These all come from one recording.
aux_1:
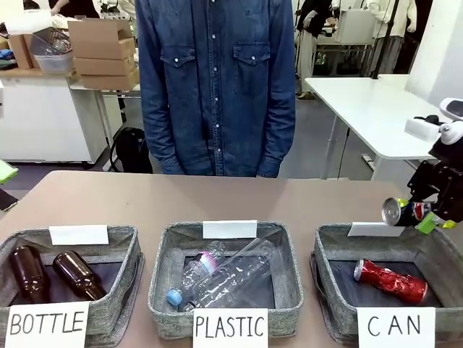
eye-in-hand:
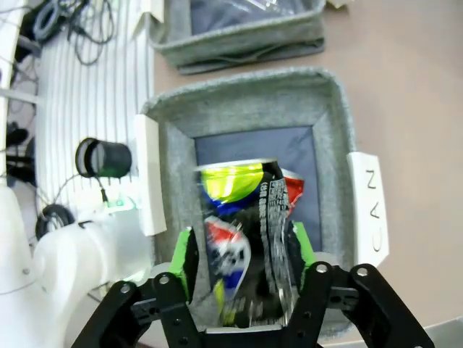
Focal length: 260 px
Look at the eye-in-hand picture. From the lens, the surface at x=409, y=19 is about 0.299 m away.
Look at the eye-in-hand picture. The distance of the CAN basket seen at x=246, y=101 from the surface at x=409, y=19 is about 0.313 m.
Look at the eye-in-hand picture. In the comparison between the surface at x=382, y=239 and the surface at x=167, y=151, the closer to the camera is the surface at x=382, y=239.
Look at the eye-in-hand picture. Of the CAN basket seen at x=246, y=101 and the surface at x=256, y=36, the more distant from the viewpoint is the CAN basket seen at x=246, y=101.
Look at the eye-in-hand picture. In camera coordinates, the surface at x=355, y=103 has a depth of 0.325 m.
